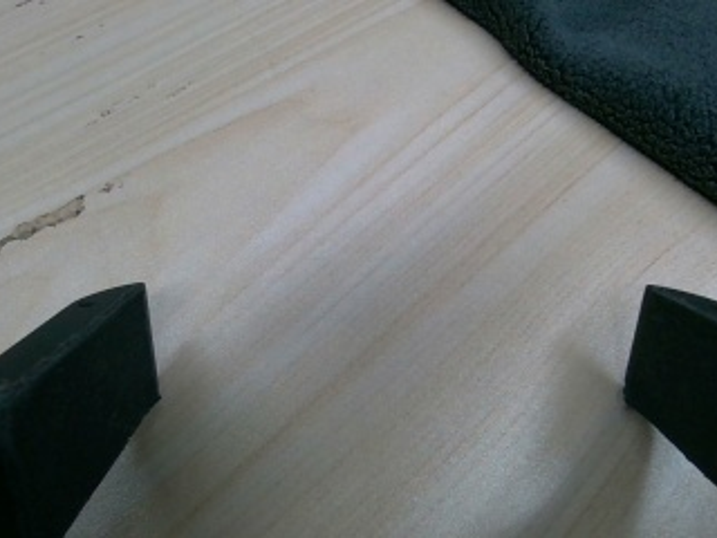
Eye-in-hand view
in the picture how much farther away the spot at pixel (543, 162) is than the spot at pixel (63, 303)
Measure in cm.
roughly 2.1 cm
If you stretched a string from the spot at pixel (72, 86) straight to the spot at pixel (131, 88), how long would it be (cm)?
roughly 1.7 cm
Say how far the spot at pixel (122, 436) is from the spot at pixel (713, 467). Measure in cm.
roughly 8.6 cm
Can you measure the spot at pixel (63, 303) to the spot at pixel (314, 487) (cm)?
roughly 6.6 cm
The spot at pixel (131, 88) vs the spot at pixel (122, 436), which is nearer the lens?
the spot at pixel (122, 436)
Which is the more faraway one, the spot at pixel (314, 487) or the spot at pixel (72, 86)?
the spot at pixel (72, 86)
